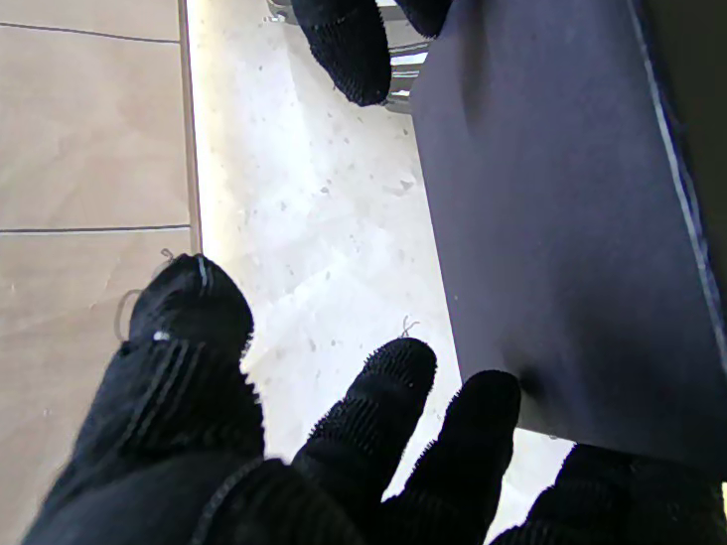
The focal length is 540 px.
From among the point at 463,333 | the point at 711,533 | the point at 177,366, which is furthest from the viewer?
the point at 463,333

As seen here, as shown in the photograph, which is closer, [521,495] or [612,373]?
[612,373]

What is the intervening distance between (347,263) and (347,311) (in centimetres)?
4.9

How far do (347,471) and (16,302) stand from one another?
38.4cm

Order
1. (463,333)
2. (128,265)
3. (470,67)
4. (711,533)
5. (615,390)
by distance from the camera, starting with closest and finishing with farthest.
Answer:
1. (711,533)
2. (615,390)
3. (470,67)
4. (463,333)
5. (128,265)

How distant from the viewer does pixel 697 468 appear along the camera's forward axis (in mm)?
102

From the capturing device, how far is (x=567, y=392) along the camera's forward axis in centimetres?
14.1

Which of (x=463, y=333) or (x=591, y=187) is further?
(x=463, y=333)

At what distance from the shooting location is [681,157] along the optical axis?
98mm

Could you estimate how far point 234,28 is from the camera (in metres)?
0.61

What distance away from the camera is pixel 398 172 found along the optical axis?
571mm

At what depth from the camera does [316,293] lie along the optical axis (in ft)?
1.55

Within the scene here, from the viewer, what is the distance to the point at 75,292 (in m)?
0.41

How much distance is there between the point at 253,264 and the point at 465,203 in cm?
30.9

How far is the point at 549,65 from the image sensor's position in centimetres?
12.9

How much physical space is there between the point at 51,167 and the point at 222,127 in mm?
158

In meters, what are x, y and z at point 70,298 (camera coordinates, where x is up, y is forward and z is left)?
(-0.019, 0.409, 0.223)

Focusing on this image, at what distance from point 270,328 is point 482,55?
32.2cm

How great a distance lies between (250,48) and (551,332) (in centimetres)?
55.3

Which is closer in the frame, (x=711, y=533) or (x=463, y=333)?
(x=711, y=533)

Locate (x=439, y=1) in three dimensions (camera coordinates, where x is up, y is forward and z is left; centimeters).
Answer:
(9.1, 18.2, -2.5)

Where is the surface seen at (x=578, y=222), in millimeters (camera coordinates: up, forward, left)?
(12, 128, -51)

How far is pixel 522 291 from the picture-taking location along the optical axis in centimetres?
15.7
